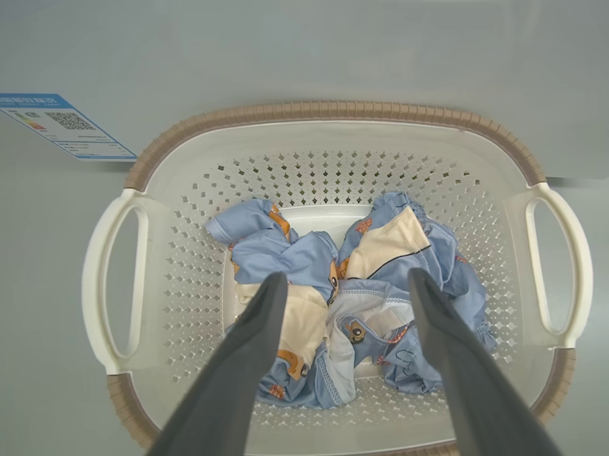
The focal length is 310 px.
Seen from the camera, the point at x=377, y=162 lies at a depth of 0.27 m.
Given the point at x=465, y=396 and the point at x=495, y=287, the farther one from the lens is the point at x=495, y=287.
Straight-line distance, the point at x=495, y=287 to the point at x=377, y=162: 0.14 m.
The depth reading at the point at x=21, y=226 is 0.36 m.
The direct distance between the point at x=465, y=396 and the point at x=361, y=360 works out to 0.24 m.
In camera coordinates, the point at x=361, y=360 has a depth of 0.28 m.
